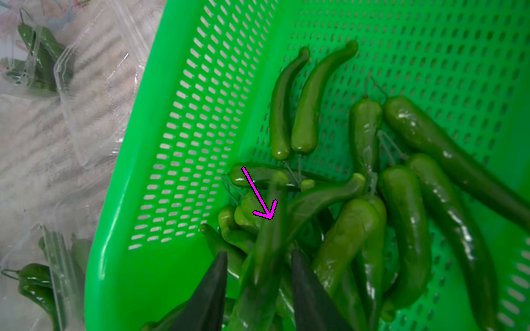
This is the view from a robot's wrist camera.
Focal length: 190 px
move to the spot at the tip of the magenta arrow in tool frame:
right by 6 mm / up by 15 mm / forward by 16 mm
